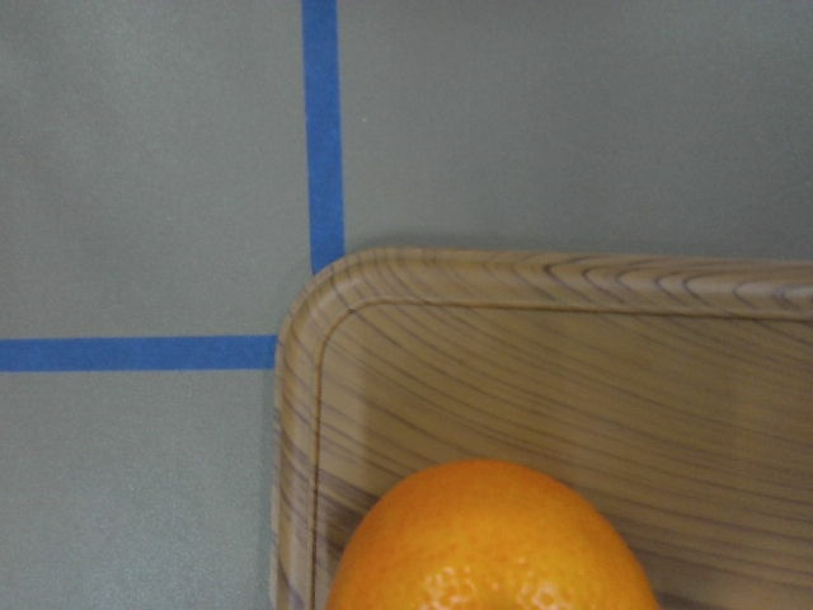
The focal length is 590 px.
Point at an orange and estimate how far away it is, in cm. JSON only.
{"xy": [473, 534], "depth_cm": 12.3}
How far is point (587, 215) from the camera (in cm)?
16.1
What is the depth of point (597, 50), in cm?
15.8
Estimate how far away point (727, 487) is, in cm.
14.8
